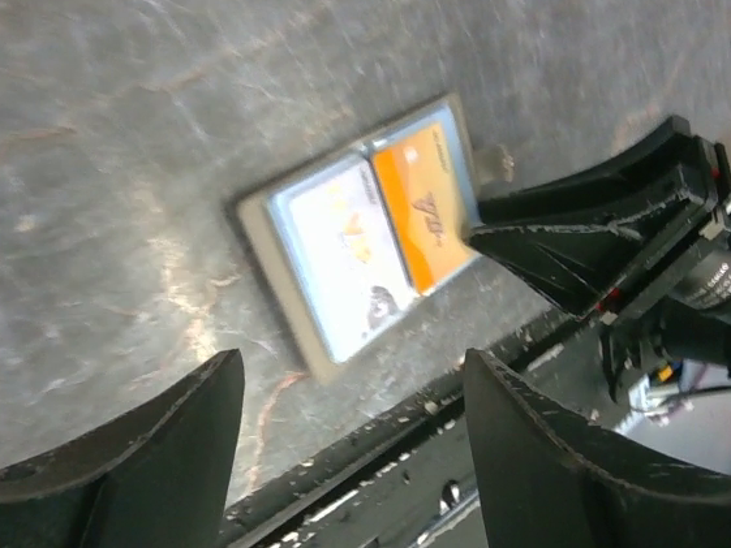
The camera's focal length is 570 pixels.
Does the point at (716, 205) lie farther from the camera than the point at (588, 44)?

nope

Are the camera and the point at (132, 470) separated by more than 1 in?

yep

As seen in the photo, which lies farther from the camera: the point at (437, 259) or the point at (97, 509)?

the point at (437, 259)

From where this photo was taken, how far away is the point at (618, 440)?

3.4 in

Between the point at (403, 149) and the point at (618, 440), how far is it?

9.5 in

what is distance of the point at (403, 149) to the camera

12.2 in

